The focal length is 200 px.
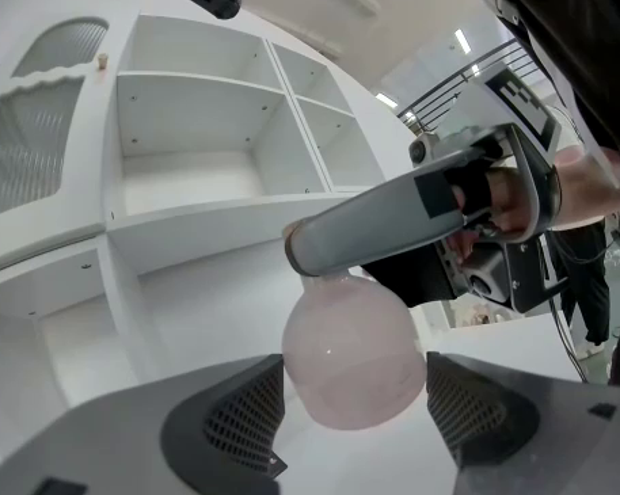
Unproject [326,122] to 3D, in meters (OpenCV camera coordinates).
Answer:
(0.042, -0.425, 0.644)

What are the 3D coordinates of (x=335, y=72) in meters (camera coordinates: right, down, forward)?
(0.144, -1.392, 1.359)

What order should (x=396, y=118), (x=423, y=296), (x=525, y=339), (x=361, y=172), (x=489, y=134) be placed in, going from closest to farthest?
(x=489, y=134) → (x=423, y=296) → (x=525, y=339) → (x=361, y=172) → (x=396, y=118)

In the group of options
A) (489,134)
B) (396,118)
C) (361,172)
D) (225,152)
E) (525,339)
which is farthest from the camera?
(396,118)

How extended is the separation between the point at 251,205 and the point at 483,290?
0.331 meters

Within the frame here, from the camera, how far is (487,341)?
39.8 centimetres

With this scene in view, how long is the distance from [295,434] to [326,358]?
562 millimetres

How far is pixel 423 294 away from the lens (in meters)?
0.129

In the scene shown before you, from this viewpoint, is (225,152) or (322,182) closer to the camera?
(322,182)

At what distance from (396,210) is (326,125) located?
71.1 centimetres

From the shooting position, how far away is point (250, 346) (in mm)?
500

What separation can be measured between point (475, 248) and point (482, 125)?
7.8 cm

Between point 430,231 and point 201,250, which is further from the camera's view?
point 201,250

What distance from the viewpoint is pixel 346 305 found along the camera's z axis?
81mm

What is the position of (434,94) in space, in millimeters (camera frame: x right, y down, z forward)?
(2713, -3669, 3610)

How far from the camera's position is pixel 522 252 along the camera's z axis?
0.247 feet

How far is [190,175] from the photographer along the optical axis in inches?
21.43

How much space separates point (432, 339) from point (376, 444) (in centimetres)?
37.8

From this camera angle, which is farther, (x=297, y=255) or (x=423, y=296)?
(x=423, y=296)

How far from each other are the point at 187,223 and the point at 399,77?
6.069m

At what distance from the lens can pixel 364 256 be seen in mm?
88

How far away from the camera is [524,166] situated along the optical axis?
6.0 centimetres

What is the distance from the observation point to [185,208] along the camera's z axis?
0.917 feet
